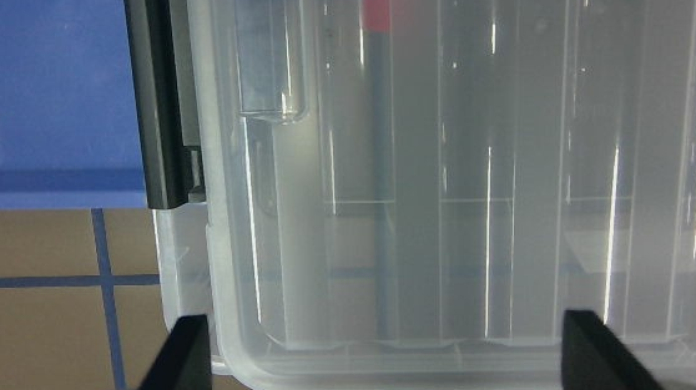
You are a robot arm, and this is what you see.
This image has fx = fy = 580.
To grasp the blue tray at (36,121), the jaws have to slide left.
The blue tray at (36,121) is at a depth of 46.4 cm.
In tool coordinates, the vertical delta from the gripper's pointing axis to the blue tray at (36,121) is 2.0 cm up.
